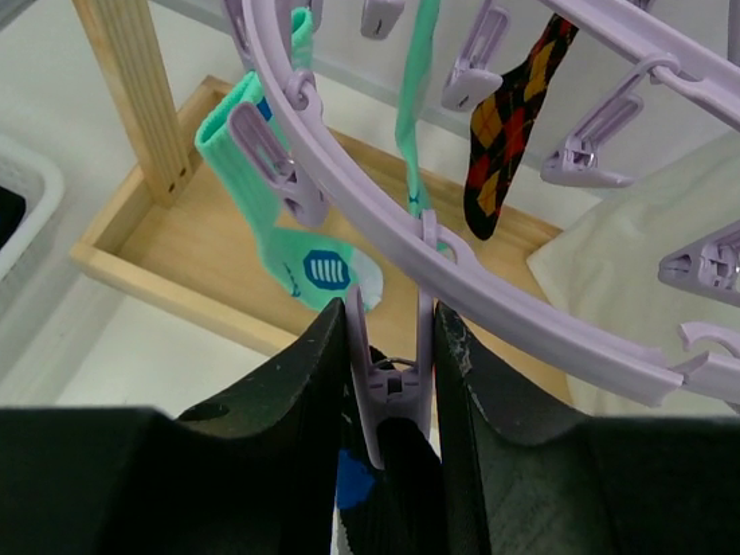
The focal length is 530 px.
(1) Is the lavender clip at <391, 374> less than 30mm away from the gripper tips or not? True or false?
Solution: true
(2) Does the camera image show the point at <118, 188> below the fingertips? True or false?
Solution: false
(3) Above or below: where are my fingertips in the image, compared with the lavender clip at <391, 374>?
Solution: above
